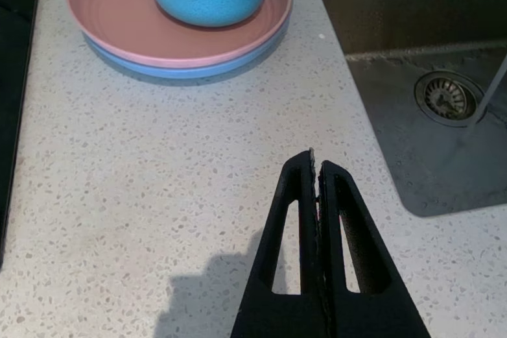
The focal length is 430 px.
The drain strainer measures 3.9 inches across.
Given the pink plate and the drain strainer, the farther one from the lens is the drain strainer.
